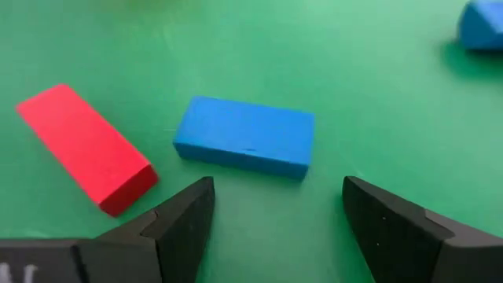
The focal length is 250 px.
Query: Suppose this picture is shown in an ordinary, unmirrored preview. Does the small blue rectangular block at (x=244, y=137) appear on the right or left side of the red rectangular block at (x=85, y=147)?
Result: right
Query: Supposing the image were spun a quarter turn four times, would the small blue rectangular block at (x=244, y=137) lie to the right or left of the red rectangular block at (x=85, y=147)?
Result: right
